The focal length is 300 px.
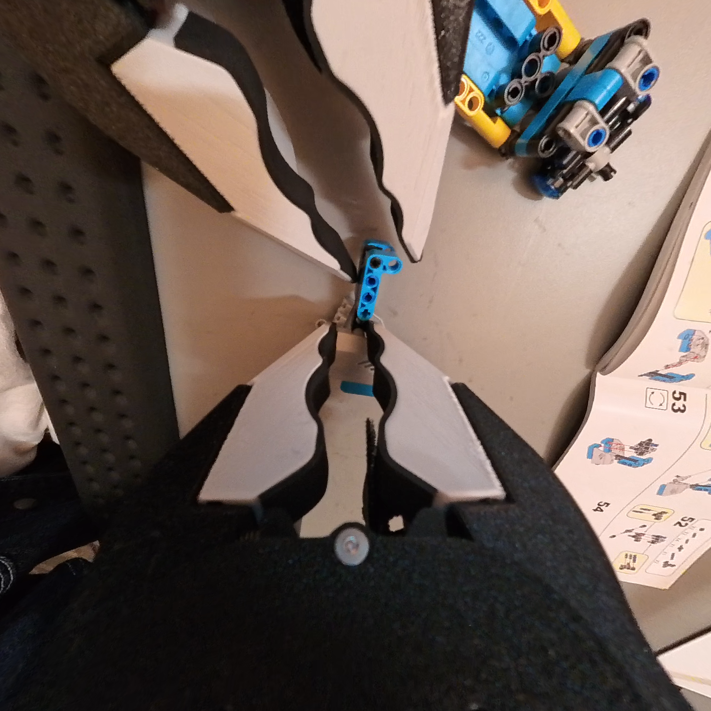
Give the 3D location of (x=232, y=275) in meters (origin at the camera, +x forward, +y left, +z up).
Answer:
(0.183, 0.075, 0.049)

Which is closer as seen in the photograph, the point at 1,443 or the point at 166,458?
the point at 166,458

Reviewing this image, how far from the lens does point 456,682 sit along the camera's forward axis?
0.038 m

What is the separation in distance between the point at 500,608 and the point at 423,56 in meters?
0.110

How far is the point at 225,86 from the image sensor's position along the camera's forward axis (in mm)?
71

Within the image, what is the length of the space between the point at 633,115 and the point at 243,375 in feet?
0.778

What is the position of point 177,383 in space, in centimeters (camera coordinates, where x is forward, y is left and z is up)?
(22.7, 13.5, -2.1)

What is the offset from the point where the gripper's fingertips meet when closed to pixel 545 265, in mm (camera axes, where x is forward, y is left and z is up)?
(3, -99, 32)

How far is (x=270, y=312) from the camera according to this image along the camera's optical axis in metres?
0.191

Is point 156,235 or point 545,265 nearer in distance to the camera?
point 545,265

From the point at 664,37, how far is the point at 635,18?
0.014 meters

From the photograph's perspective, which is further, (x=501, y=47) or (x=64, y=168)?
(x=64, y=168)

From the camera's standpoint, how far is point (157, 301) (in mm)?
196

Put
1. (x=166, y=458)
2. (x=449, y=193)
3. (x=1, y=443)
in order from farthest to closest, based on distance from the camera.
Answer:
(x=1, y=443) > (x=449, y=193) > (x=166, y=458)

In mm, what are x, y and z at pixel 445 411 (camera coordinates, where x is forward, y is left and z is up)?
(84, -25, -16)

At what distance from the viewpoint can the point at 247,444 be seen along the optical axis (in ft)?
0.245

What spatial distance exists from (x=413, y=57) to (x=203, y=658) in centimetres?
11.8

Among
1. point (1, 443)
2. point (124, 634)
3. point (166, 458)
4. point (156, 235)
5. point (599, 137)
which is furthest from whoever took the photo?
point (1, 443)

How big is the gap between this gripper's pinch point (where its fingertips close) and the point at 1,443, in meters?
0.381

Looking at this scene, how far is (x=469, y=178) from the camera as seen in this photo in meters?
0.144

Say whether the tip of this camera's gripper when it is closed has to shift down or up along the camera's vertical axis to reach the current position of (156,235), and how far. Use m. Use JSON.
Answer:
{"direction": "up", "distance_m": 0.057}

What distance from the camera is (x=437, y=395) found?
0.295 feet

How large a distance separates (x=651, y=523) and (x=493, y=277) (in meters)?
0.216

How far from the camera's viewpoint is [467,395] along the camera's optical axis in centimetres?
9.0

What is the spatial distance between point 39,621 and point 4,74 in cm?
33.3

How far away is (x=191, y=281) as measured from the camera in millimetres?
189

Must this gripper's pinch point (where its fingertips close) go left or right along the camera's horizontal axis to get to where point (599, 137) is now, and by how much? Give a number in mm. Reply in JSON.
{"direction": "right", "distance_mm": 82}
